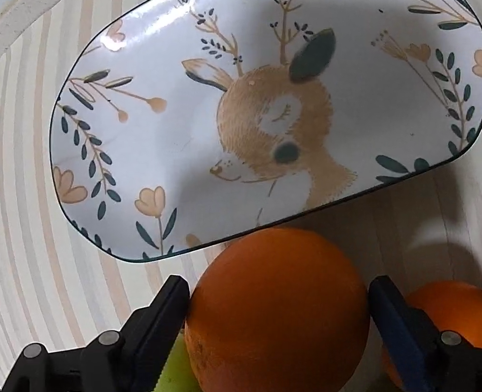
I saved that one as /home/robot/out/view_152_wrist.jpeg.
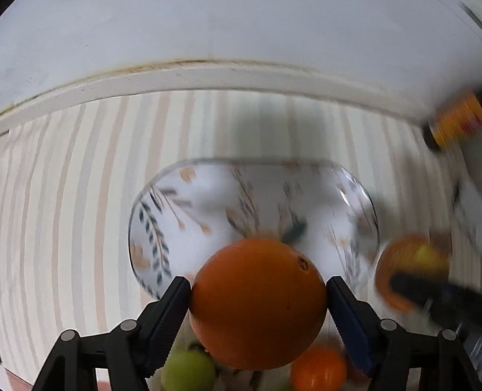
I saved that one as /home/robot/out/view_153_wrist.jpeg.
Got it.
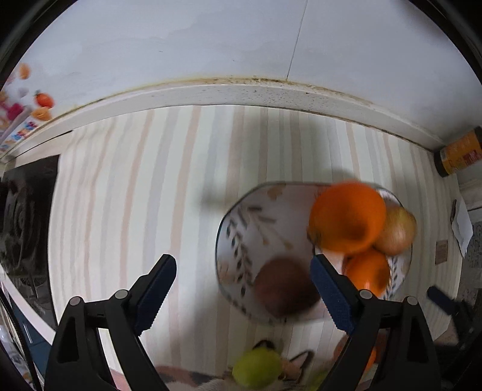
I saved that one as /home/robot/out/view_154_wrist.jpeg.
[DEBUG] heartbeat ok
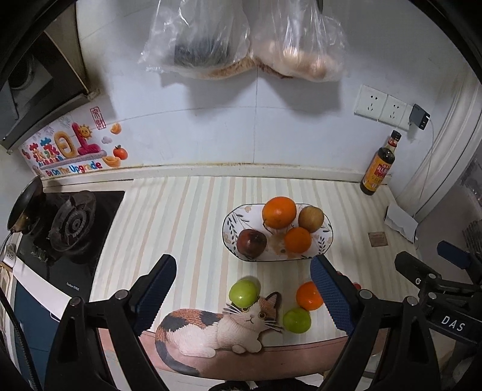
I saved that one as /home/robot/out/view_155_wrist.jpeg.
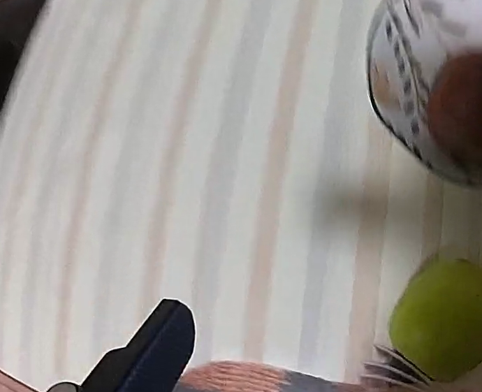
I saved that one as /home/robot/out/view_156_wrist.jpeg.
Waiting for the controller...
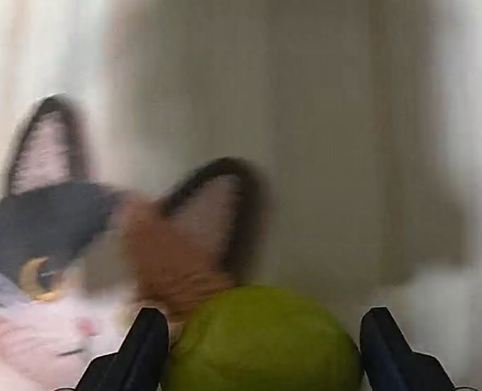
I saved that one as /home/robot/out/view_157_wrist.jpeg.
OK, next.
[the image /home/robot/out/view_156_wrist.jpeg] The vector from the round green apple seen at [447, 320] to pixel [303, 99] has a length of 17.0 centimetres.
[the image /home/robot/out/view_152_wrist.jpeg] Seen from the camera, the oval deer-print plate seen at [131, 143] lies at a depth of 17.3 centimetres.
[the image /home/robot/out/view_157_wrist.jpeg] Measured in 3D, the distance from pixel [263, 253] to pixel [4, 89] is 11.4 centimetres.
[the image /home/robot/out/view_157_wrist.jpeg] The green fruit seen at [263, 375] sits 9.6 centimetres from the camera.
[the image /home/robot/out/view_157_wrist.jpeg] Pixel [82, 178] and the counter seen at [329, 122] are 8.9 centimetres apart.
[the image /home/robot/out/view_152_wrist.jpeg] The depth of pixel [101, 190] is 17.2 centimetres.
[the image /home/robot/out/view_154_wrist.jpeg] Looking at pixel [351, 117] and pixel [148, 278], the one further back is pixel [351, 117].
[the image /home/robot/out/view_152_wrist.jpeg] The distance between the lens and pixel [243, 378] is 8.5 centimetres.
